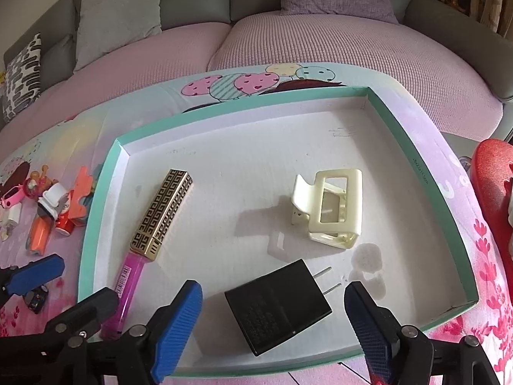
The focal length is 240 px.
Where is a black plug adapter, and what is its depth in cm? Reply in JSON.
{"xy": [276, 312], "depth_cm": 12.3}
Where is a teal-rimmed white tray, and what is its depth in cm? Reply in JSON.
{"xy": [87, 241], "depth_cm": 15.9}
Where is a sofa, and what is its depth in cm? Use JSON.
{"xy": [305, 46], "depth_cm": 36.6}
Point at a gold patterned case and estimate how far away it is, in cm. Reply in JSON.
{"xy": [164, 215], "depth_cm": 17.4}
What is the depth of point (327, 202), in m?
0.154
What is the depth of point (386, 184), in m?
0.184
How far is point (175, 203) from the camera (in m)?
0.186
